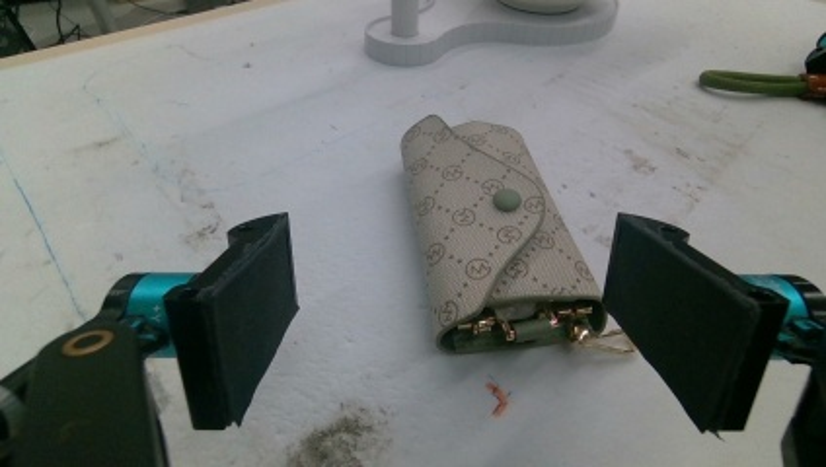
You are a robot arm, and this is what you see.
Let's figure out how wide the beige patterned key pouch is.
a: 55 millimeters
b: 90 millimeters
a: 55 millimeters
